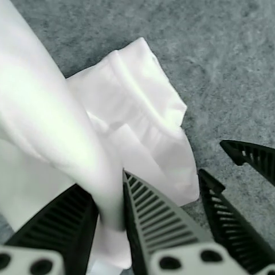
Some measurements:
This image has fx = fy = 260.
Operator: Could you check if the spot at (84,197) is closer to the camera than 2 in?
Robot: No
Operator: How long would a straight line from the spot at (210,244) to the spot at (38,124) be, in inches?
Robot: 2.7
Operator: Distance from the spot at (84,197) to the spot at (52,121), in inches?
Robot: 1.3
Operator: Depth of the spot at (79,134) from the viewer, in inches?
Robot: 4.0
